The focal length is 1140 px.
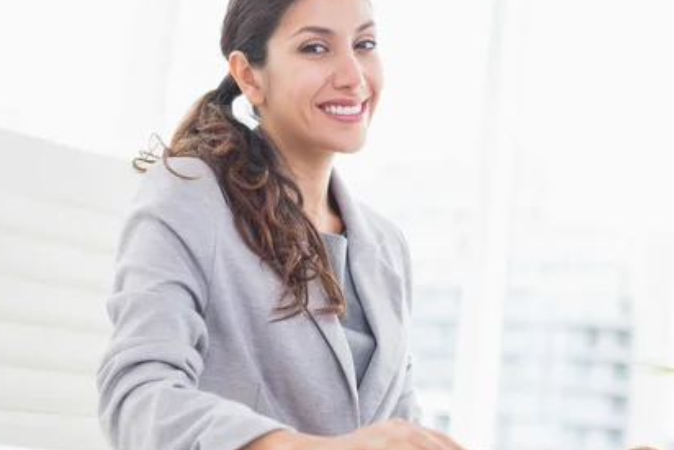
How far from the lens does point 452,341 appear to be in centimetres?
365

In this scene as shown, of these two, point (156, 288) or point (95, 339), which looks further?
point (95, 339)

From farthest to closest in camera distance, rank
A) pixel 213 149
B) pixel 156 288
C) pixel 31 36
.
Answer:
pixel 31 36 → pixel 213 149 → pixel 156 288

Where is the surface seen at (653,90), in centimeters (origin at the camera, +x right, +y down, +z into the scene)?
(95, -40, 341)

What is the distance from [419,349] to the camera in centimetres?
372

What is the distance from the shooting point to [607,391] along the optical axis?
346cm

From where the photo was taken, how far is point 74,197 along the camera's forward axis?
1.76 metres

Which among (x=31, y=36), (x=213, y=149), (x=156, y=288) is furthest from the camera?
(x=31, y=36)

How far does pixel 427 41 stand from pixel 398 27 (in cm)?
12

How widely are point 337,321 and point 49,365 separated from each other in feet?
1.73

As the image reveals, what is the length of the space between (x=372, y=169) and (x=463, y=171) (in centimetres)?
32

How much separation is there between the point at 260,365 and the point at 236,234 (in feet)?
0.53

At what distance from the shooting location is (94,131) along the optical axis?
139 inches

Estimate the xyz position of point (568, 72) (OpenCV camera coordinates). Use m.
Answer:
(0.73, -0.48, 3.57)

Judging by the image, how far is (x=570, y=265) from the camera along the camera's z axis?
138 inches

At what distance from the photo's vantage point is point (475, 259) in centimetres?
353

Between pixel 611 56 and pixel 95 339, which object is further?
pixel 611 56

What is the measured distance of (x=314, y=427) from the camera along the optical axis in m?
1.39

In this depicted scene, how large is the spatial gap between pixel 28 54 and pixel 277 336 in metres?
2.28

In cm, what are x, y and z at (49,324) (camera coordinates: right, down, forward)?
(-43, 15, 171)

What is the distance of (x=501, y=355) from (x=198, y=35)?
4.82ft

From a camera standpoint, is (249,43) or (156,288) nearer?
(156,288)

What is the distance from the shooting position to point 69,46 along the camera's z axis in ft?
11.4
